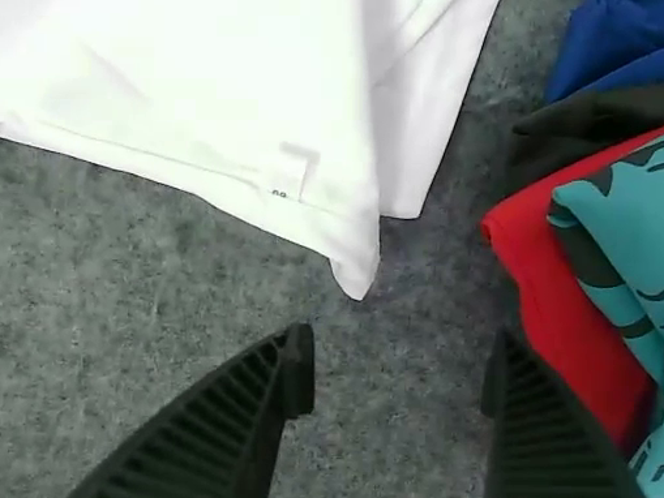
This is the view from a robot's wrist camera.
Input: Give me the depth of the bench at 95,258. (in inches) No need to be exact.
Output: 8 in
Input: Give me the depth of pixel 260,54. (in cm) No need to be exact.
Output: 21 cm
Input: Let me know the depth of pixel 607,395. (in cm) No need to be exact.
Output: 18 cm
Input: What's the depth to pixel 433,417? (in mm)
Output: 242 mm
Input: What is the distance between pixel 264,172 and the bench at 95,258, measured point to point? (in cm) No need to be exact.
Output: 7 cm
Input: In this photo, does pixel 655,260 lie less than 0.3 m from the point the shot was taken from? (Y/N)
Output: Y
